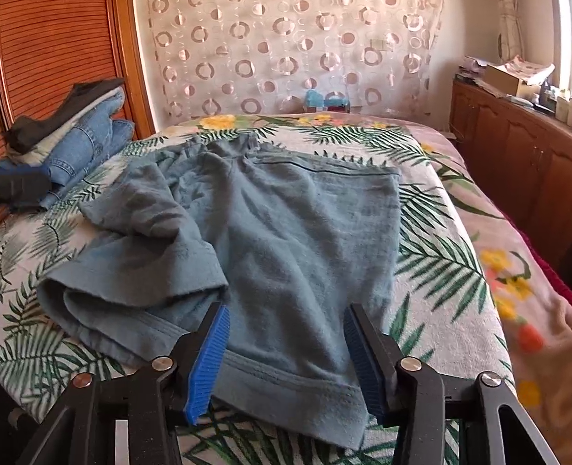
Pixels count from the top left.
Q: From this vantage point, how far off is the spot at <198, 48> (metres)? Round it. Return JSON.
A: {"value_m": 1.9}
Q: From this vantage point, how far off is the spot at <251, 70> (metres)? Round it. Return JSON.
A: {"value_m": 2.0}
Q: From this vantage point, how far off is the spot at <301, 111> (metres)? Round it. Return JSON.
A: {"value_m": 2.1}
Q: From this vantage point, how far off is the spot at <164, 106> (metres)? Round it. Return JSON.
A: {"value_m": 2.2}
